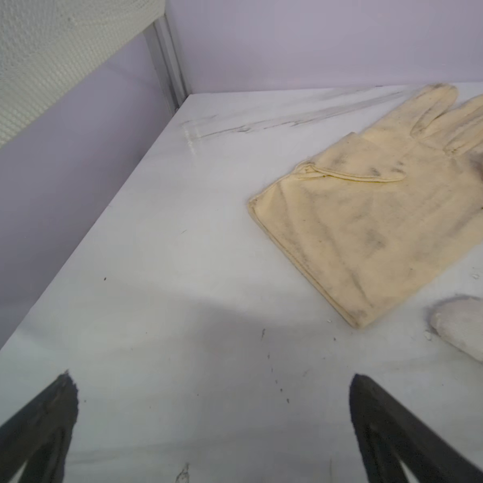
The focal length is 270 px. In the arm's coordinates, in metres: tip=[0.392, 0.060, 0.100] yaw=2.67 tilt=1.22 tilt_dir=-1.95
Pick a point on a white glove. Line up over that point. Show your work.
White glove: pixel (468, 323)
Where the gripper would land: (246, 436)
Error right in the image ≈ 0.128 m
Error up in the image ≈ 0.042 m
Image right, in the arm's axes = (cos(yaw), sin(yaw)) = (cos(2.67), sin(2.67)) = (-0.891, 0.454)
Image up, in the arm's axes = (-sin(yaw), cos(yaw)) = (-0.454, -0.891)
Move = error right * image right + error up * image up = 0.128 * (-0.891, 0.454) + 0.042 * (-0.454, -0.891) = (-0.133, 0.021) m
New position = tip + move = (0.392, 0.060) + (-0.133, 0.021) = (0.259, 0.081) m
Length of the move = sqrt((-0.133)^2 + 0.021^2) = 0.135 m
Lined up already (within 0.02 m)? 0.135 >= 0.02, so no
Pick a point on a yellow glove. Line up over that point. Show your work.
Yellow glove: pixel (382, 208)
Where the gripper would land: (246, 436)
Error right in the image ≈ 0.122 m
Error up in the image ≈ 0.135 m
Image right, in the arm's axes = (cos(yaw), sin(yaw)) = (cos(2.67), sin(2.67)) = (-0.891, 0.454)
Image up, in the arm's axes = (-sin(yaw), cos(yaw)) = (-0.454, -0.891)
Move = error right * image right + error up * image up = 0.122 * (-0.891, 0.454) + 0.135 * (-0.454, -0.891) = (-0.170, -0.065) m
New position = tip + move = (0.392, 0.060) + (-0.170, -0.065) = (0.222, -0.005) m
Length of the move = sqrt((-0.170)^2 + (-0.065)^2) = 0.182 m
Lined up already (within 0.02 m)? 0.182 >= 0.02, so no
